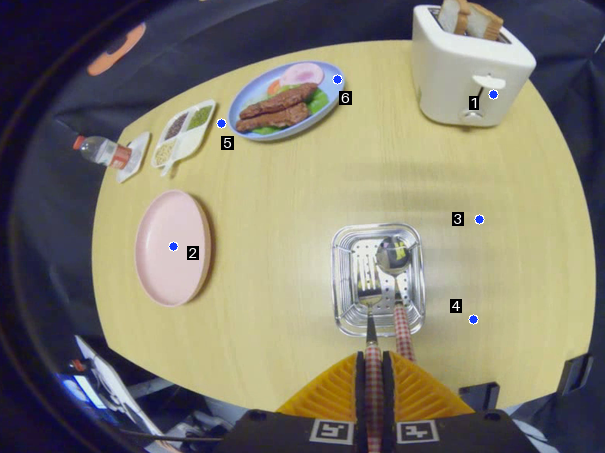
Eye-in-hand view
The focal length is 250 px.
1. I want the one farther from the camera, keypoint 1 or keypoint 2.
Looks like keypoint 2.
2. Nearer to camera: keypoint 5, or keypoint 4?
Keypoint 4 is closest.
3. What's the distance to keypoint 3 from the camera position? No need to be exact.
Roughly 253 millimeters.
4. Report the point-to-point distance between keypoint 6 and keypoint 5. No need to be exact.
Around 238 millimeters.
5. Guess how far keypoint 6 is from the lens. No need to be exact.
I'd estimate 343 millimeters.
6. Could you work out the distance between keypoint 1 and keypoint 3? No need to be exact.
They're about 191 millimeters apart.
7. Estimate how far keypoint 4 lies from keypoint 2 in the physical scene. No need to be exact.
Approximately 476 millimeters.
